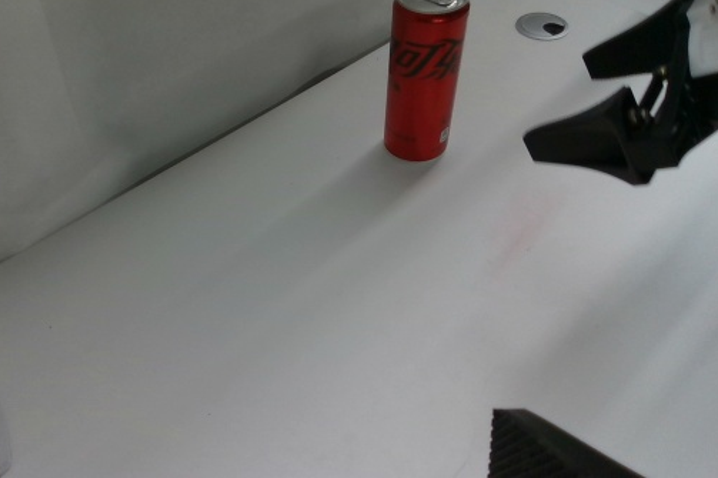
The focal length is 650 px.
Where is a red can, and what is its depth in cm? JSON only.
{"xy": [428, 69], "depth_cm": 47.6}
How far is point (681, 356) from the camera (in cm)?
39.7
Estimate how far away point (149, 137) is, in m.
0.543
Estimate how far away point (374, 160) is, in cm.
52.9
